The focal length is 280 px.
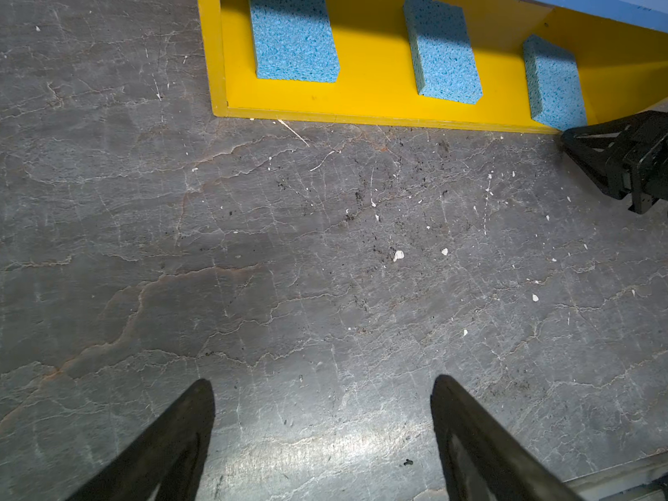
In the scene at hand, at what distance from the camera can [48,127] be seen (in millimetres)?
196

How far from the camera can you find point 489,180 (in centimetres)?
31.9

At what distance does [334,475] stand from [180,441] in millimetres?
170

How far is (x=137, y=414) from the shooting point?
179 millimetres

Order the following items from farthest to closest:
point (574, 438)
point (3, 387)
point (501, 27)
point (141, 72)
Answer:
point (501, 27) → point (574, 438) → point (141, 72) → point (3, 387)

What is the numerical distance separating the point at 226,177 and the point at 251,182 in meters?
0.021

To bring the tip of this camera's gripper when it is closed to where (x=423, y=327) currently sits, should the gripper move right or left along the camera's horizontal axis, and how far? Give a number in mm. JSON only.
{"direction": "right", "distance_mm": 83}

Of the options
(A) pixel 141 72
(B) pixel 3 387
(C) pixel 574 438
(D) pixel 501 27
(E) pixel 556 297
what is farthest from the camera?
(D) pixel 501 27

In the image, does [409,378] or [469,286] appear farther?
[469,286]

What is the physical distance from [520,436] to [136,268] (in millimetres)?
342

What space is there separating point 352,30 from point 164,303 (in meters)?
0.306

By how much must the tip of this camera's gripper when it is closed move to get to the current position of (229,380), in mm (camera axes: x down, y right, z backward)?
(39, -71, -101)

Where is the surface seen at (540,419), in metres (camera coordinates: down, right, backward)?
(0.144, 0.188, -0.268)

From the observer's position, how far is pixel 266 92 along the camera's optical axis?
0.802ft

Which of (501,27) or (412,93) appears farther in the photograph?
(501,27)

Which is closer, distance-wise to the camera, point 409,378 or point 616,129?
point 409,378

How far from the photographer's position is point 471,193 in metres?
0.307

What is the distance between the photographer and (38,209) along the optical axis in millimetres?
184

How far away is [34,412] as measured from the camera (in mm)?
164

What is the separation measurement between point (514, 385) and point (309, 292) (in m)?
0.208

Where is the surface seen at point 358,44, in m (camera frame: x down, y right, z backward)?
(-0.205, 0.026, -0.291)

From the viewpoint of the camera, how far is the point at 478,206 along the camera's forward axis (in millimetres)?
306

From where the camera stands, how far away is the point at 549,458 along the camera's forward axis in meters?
0.263

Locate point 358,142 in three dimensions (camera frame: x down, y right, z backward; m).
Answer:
(-0.101, 0.024, -0.277)

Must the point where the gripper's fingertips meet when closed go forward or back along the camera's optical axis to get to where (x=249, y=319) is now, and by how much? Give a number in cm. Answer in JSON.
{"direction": "forward", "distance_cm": 11.4}

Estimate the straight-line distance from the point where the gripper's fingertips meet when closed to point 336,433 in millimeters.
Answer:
140

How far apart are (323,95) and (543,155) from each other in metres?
0.290
